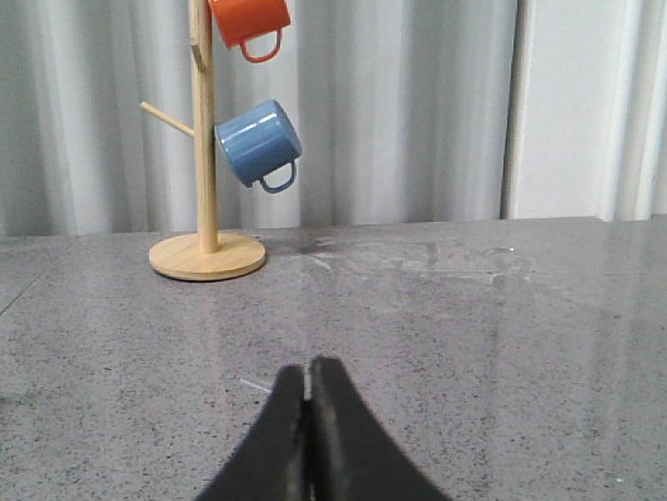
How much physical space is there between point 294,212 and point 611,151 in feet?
1.326

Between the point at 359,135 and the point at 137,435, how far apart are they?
0.506m

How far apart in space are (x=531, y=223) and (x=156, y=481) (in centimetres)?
61.7

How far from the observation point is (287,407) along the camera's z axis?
0.310ft

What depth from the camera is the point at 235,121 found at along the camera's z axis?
60.9cm

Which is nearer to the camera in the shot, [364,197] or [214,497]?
[214,497]

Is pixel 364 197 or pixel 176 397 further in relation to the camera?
pixel 364 197

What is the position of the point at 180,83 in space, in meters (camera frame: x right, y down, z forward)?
(-0.180, -0.197, 0.725)

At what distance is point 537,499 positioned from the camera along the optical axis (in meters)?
0.325

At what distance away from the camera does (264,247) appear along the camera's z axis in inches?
26.64

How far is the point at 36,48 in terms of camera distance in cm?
71.4

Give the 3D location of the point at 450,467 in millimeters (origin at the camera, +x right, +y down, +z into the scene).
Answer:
(64, 119, 348)

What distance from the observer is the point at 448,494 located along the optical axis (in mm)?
328

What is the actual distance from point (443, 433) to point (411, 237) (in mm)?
405

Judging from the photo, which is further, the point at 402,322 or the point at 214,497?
the point at 402,322

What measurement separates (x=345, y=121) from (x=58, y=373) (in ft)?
1.532

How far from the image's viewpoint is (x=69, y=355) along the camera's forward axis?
47.0 centimetres

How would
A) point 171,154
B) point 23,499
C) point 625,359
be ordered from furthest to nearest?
point 171,154
point 625,359
point 23,499

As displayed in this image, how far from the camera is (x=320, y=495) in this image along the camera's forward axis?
93 mm

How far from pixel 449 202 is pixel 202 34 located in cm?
40.8

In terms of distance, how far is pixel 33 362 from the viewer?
45.9cm

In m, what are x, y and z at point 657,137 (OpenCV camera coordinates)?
(0.395, -0.138, 0.775)

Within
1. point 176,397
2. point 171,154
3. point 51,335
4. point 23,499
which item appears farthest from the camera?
point 171,154
